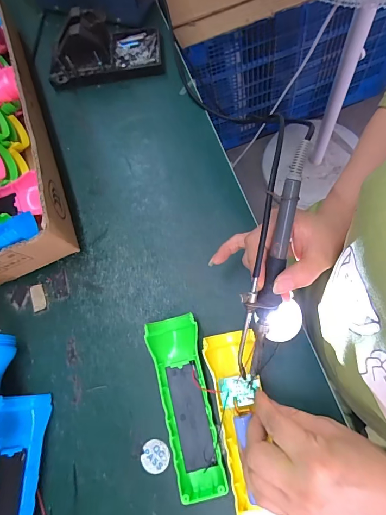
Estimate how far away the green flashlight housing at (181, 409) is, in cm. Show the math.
Edges: (166, 319), (207, 501)
True size ≈ 17.9 cm
Size in pixels = √((207 − 166)² + (501 − 319)²) = 187 px
Focal length ≈ 330 px
Distance from the camera = focal length × true size ÷ size in pixels = 330 × 17.9 ÷ 187 = 31.6 cm
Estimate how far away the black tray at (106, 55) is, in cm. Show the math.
Edges: (51, 56), (161, 40)
True size ≈ 15.0 cm
Size in pixels = √((161 − 51)² + (56 − 40)²) = 111 px
Distance from the camera = focal length × true size ÷ size in pixels = 330 × 15.0 ÷ 111 = 44.6 cm
